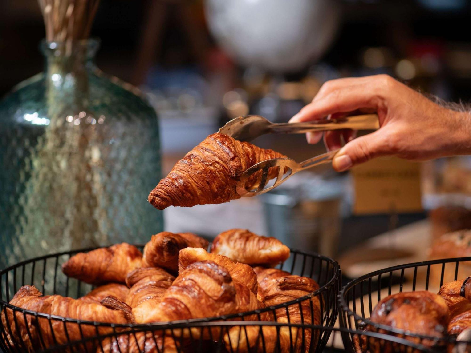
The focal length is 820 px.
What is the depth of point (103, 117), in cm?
108.5
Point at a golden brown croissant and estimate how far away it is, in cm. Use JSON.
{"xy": [209, 173], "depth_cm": 84.3}
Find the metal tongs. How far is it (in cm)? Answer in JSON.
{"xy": [285, 164], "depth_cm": 90.1}
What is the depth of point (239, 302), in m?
0.77
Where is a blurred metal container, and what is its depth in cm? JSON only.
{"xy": [305, 215], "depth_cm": 133.3}
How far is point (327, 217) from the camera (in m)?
1.37
